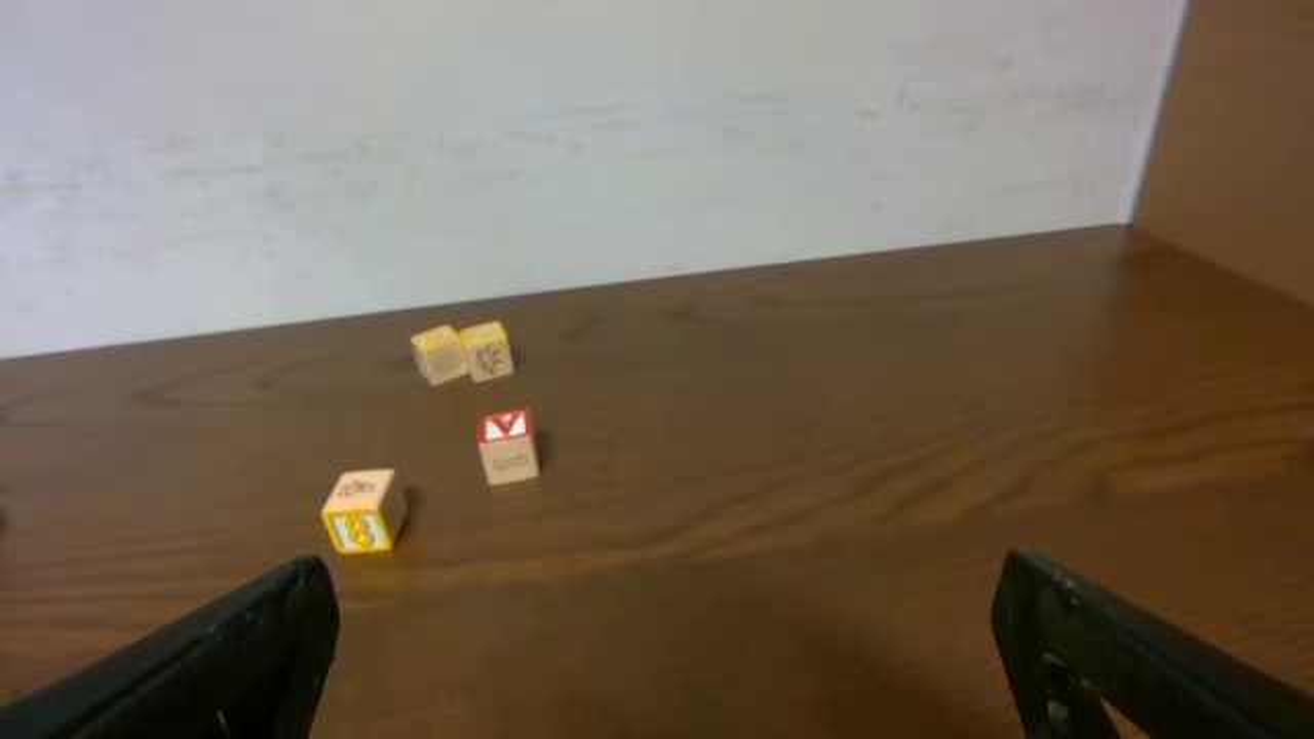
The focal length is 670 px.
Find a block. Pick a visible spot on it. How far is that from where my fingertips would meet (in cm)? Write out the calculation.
Where the fingertips would meet: at (649, 611), depth ≈ 9.5 cm
Block: at (362, 512), depth ≈ 33.3 cm
Forward = object depth − fingertip depth = 33.3 − 9.5 = 23.8 cm
Right of the fingertips ≈ -14.4 cm
Down from the fingertips ≈ 3.8 cm
Straight-line distance = √(forward² + right² + down²) = √(23.8² + (-14.4)² + 3.8²) = 28.1 cm
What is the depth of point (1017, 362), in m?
0.46
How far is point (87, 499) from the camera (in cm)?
40.3
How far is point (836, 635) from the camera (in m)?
0.28
